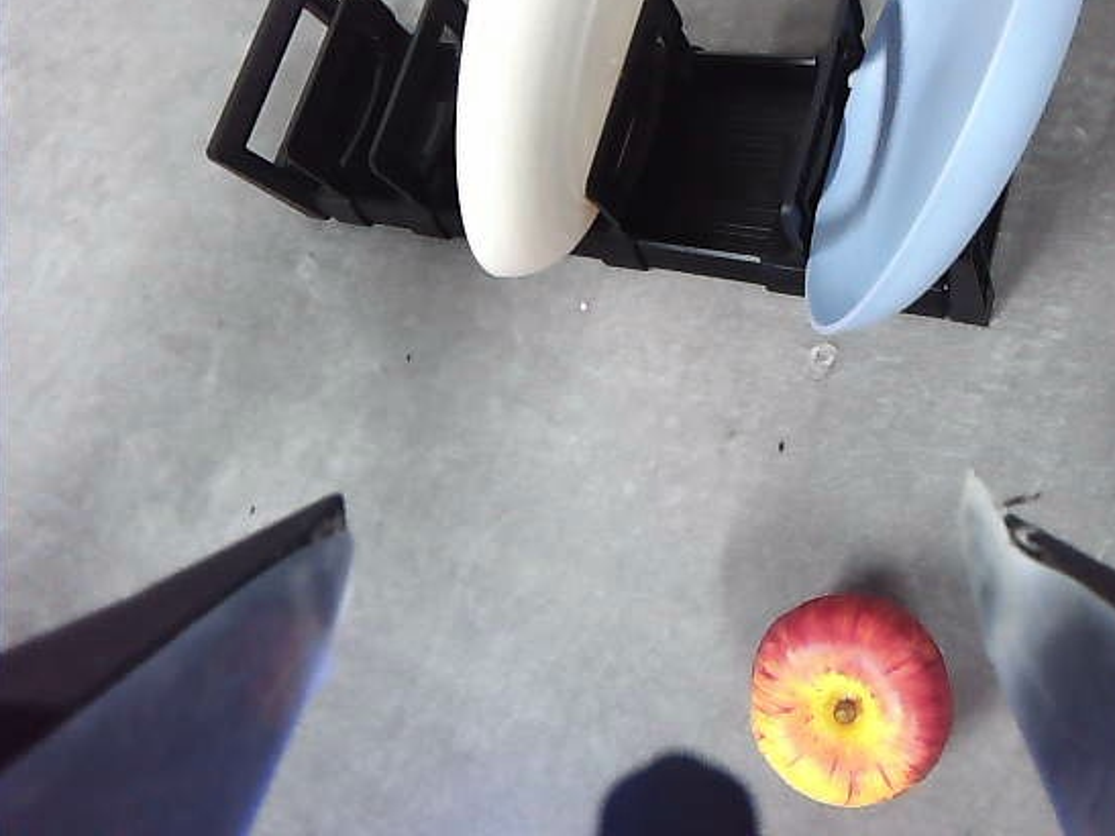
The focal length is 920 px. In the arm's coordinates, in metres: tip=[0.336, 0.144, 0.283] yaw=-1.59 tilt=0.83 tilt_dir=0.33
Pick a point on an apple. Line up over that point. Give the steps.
Apple: pixel (848, 673)
Where the gripper would land: (876, 643)
Error right in the image: about -0.010 m
Error up in the image: about -0.010 m
Image right, in the arm's axes = (cos(yaw), sin(yaw)) = (cos(-1.59), sin(-1.59)) = (-0.019, -1.000)
Image up, in the arm's axes = (-sin(yaw), cos(yaw)) = (1.000, -0.019)
Move = error right * image right + error up * image up = -0.010 * (-0.019, -1.000) + (-0.010) * (1.000, -0.019) = (-0.010, 0.010) m
Goal = tip + move = (0.336, 0.144) + (-0.010, 0.010) = (0.326, 0.154) m
Distance to move = sqrt((-0.010)^2 + 0.010^2) = 0.014 m
Lined up before the move (within 0.02 m)? 0.014 < 0.02, so yes
